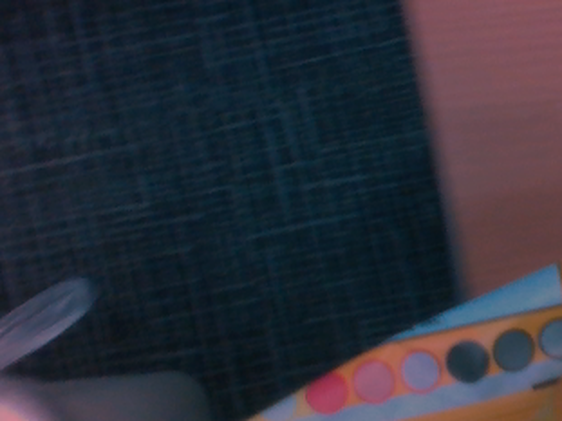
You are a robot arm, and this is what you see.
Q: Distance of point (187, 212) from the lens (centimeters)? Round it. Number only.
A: 44
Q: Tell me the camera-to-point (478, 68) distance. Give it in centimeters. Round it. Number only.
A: 30
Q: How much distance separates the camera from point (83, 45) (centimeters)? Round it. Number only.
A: 45
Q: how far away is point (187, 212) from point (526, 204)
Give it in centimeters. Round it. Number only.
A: 18
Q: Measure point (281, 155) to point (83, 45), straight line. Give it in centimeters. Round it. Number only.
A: 9
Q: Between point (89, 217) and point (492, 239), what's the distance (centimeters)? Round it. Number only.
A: 20
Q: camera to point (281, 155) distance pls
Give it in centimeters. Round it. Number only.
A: 44
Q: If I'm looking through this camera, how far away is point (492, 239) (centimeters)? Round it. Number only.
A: 30
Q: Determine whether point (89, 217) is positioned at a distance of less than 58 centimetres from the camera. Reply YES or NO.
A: YES.
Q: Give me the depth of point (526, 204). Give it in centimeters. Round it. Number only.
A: 30
